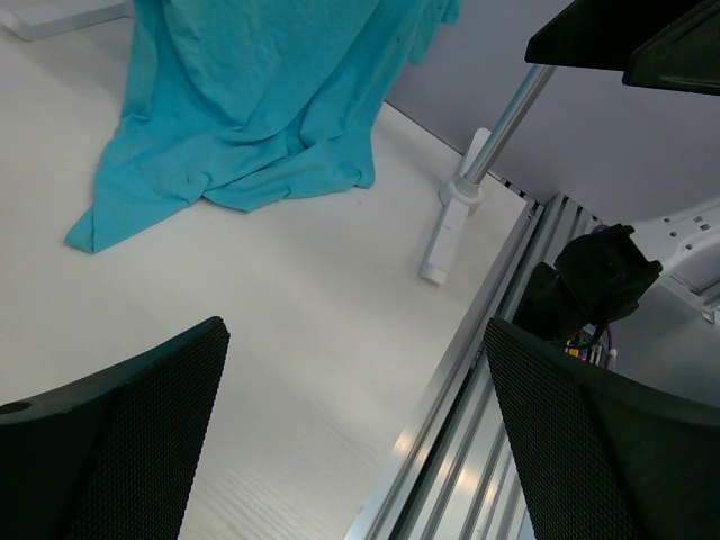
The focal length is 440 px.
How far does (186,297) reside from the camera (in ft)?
1.318

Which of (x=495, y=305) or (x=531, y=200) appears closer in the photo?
(x=495, y=305)

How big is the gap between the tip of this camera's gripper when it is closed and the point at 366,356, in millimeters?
292

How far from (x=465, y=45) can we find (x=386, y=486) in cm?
64.0

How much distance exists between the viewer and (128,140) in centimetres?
47.2

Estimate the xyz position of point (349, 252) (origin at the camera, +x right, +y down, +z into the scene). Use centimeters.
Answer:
(-1.4, -2.5, 50.5)

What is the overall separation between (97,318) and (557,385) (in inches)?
14.81

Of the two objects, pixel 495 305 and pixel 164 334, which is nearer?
pixel 164 334

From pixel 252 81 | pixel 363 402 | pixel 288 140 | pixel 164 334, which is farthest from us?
pixel 288 140

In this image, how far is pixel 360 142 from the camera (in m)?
0.624

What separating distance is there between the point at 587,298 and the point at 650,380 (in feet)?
0.702

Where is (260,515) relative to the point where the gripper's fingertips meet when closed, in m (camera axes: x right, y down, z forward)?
(-0.074, 0.161, 0.175)

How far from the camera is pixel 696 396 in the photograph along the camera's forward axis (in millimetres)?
570

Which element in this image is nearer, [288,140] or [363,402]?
[363,402]

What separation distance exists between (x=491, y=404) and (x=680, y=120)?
50.2 cm

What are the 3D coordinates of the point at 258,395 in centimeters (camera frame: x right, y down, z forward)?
(-8.9, 10.4, 37.4)

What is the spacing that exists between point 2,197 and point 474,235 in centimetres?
52.6

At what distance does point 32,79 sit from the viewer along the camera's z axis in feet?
1.594

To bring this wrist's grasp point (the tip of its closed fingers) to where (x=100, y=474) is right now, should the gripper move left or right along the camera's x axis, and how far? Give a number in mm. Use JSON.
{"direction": "left", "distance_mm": 45}

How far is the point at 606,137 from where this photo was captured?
2.207ft

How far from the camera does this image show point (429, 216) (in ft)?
1.949

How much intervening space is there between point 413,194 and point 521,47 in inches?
11.10

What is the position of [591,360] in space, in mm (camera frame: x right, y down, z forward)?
(284, 107, 538)

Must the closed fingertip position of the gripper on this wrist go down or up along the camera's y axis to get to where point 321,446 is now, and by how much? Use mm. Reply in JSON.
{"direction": "down", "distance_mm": 126}

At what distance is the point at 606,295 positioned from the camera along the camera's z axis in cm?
42.7

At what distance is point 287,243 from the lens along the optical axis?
0.481 metres

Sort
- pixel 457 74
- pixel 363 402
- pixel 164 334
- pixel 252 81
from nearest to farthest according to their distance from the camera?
1. pixel 164 334
2. pixel 363 402
3. pixel 252 81
4. pixel 457 74
